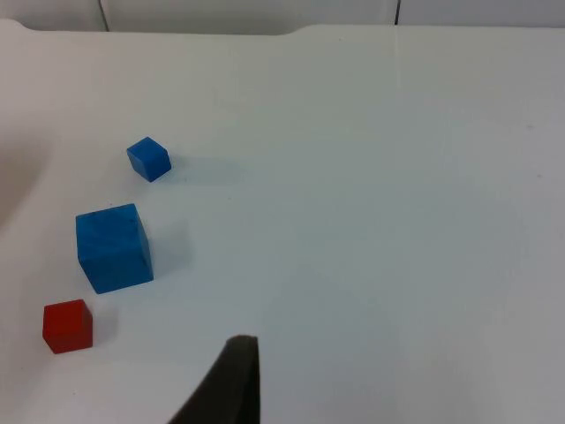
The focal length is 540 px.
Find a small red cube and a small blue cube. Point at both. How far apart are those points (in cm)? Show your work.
Small red cube: pixel (68, 325), depth ≈ 40.9 cm
Small blue cube: pixel (148, 158), depth ≈ 52.8 cm
Offset across the image ≈ 14.5 cm
Depth offset = 52.8 − 40.9 = 11.9 cm
Total distance = √(offset across the image² + depth offset²) = √(14.5² + 11.9²) = 18.8 cm
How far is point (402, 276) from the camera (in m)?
0.465
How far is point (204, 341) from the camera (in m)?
0.429
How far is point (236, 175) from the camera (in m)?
0.550
